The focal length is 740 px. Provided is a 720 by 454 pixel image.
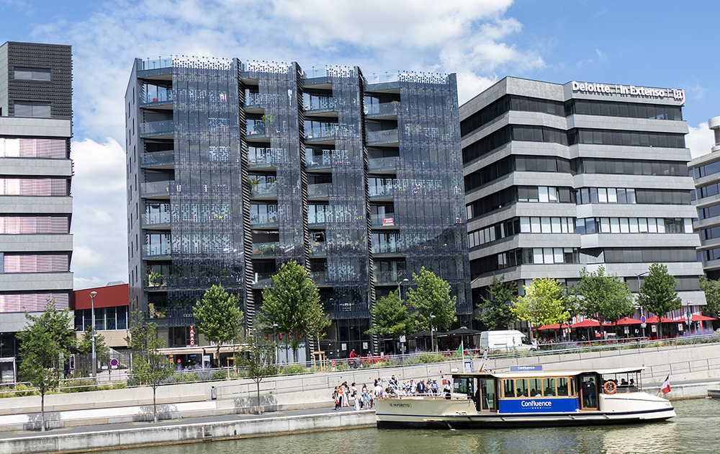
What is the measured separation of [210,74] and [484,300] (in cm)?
3663

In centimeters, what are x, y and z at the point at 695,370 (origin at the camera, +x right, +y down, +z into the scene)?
(2441, 1044, 5353)

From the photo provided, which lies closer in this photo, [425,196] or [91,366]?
[91,366]

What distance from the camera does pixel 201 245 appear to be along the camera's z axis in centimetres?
7062

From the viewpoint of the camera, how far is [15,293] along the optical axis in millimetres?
68312

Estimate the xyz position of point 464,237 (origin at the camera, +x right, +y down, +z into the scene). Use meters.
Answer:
(11.26, 1.12, 79.19)

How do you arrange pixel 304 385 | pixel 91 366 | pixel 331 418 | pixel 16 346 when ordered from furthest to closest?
pixel 16 346 > pixel 91 366 > pixel 304 385 > pixel 331 418

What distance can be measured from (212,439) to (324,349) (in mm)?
36724

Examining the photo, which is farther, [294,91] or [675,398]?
[294,91]

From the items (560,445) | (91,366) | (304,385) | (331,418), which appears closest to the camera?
(560,445)

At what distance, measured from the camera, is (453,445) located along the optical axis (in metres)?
35.1

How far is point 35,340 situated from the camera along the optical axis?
4369 centimetres

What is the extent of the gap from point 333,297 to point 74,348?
27.7 metres

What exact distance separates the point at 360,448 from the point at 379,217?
149ft

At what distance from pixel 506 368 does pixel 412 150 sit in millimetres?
32462

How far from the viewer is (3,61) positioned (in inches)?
2972

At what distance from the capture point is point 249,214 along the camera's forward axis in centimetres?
7425

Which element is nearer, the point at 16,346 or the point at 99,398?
the point at 99,398

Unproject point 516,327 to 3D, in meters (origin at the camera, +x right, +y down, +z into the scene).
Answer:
(16.89, 10.83, 79.44)

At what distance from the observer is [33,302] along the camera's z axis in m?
68.8

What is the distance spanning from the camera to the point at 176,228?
231ft

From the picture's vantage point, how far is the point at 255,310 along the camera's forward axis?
72688mm

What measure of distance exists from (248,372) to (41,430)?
12073 mm
